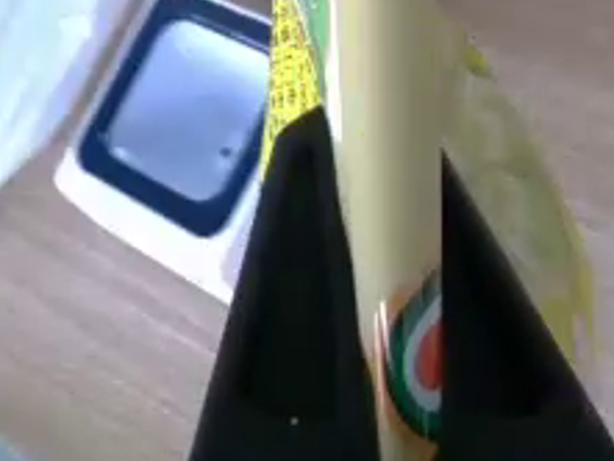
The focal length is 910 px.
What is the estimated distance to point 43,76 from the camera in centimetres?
42.1

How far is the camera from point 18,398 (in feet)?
1.409

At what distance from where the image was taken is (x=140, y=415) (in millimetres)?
408

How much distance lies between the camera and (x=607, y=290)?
35.9 centimetres

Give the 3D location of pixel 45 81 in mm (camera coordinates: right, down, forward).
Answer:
(-125, -72, 423)

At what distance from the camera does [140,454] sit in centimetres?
40.2

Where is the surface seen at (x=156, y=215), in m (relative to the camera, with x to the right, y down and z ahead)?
(-0.063, -0.007, 0.375)

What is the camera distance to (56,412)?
1.382 ft

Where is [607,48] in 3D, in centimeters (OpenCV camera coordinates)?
(12.7, -7.8, 38.4)

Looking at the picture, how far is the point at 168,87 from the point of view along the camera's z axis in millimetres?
383

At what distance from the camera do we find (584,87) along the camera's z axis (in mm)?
383

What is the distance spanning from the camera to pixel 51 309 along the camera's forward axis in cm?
43.7
